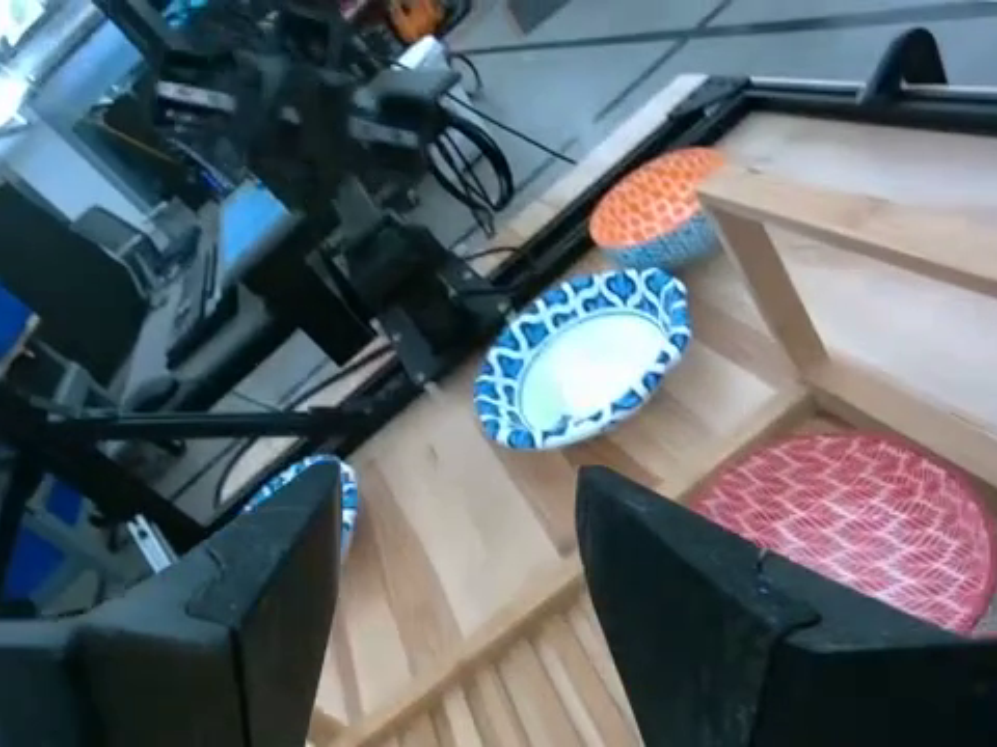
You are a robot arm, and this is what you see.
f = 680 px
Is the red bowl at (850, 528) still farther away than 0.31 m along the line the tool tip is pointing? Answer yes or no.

no

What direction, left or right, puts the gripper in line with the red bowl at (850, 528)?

right

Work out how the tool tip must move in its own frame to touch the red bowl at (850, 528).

right 0.177 m, down 0.103 m, forward 0.146 m

